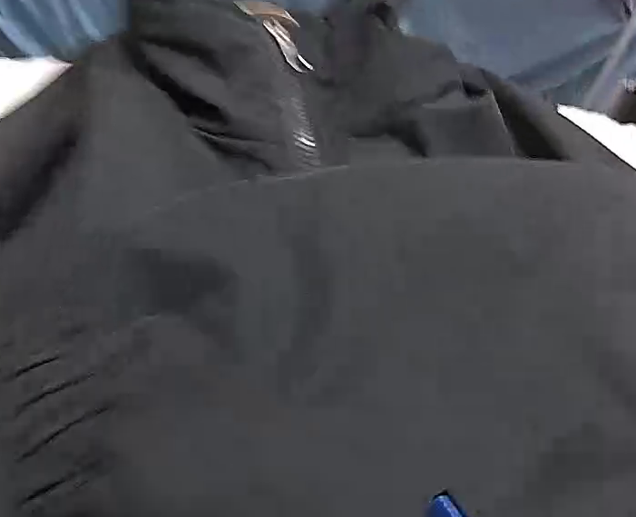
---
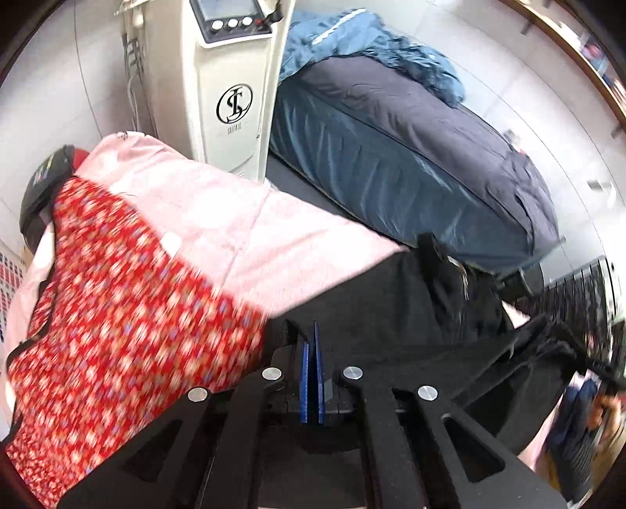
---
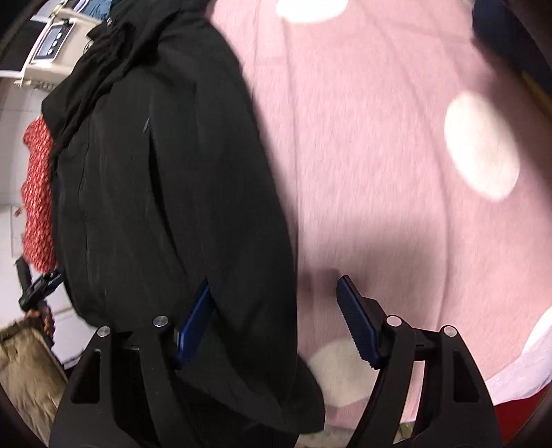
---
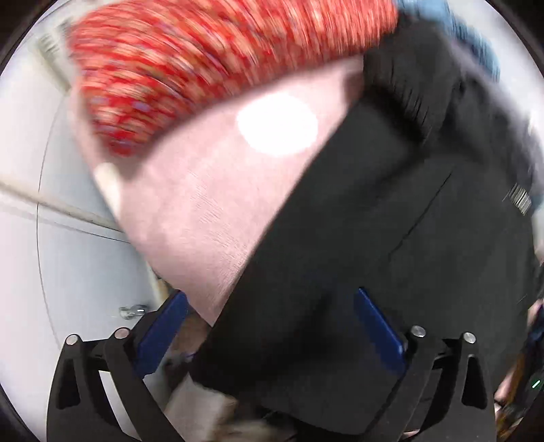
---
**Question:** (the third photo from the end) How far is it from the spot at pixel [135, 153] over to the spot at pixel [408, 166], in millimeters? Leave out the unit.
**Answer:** 797

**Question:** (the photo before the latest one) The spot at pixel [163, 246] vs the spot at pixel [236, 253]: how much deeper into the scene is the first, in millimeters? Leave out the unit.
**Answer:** 30

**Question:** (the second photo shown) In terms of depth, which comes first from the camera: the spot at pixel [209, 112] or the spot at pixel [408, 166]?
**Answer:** spot at pixel [209, 112]

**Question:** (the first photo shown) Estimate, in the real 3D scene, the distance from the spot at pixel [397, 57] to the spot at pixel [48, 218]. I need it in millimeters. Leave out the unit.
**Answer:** 185

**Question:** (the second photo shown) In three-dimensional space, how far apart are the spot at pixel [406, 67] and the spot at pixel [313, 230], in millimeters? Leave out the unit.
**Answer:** 1130

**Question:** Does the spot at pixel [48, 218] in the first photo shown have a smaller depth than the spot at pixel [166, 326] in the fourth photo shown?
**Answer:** No

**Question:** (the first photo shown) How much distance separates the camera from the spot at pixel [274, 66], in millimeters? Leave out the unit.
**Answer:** 269

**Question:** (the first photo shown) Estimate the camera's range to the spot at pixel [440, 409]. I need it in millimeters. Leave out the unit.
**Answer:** 167

